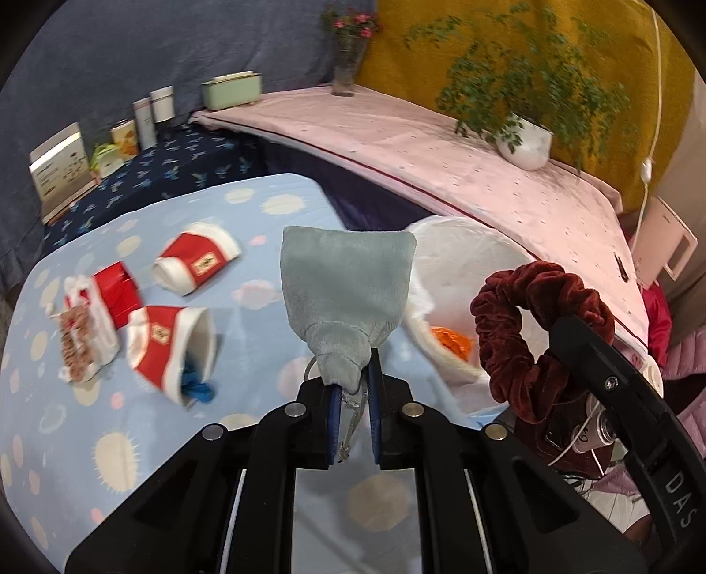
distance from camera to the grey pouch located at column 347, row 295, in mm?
Approximately 124 mm.

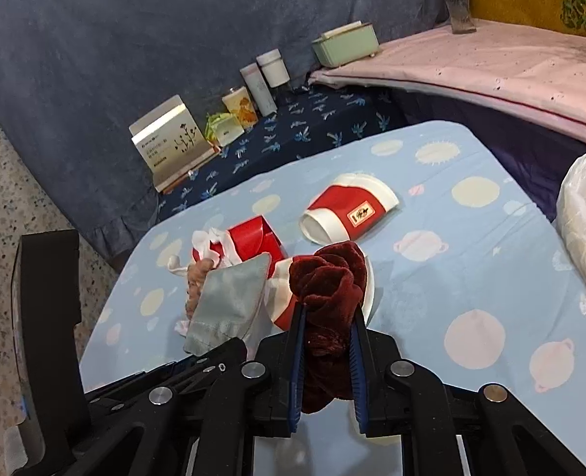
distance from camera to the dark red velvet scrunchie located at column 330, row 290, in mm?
Approximately 130 mm.

